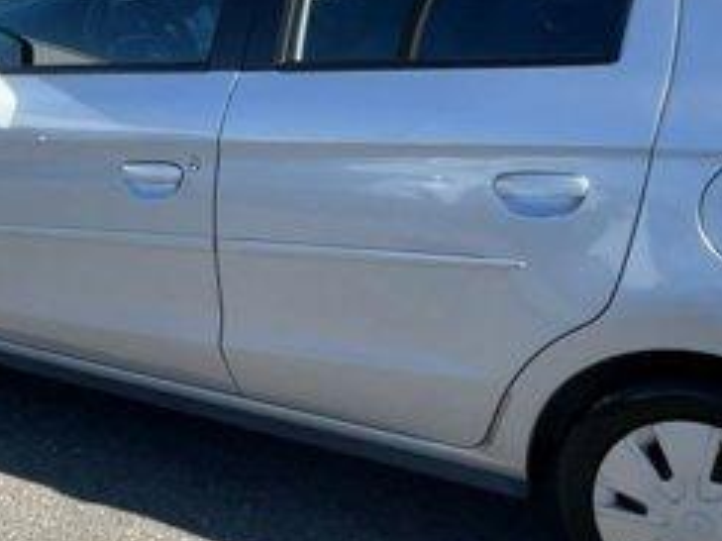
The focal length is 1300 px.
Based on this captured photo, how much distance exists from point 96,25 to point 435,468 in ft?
4.90

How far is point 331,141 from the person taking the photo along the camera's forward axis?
9.28 ft

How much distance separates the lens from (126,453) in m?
3.77

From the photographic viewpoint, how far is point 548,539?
3.25 m

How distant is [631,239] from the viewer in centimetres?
250

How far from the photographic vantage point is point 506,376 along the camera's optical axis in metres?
2.75

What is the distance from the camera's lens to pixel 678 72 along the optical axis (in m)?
2.47

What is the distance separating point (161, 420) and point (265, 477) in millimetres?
497

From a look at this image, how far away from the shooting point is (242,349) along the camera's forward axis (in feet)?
10.3

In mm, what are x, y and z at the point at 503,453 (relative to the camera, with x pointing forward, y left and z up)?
(2881, -317, -404)

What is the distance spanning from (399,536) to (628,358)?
94cm

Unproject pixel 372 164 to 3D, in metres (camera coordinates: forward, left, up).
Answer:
(2.77, -0.03, 0.23)

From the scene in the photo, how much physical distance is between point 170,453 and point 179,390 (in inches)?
17.6

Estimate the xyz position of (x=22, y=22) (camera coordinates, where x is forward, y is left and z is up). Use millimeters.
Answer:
(3617, 933, 686)

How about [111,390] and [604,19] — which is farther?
[111,390]

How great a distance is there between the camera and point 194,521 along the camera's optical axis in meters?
3.40

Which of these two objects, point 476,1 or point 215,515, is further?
point 215,515

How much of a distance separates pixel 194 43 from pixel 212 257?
521 millimetres

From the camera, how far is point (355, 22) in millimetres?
2928

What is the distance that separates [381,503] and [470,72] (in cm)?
128

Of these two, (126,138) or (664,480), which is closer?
(664,480)
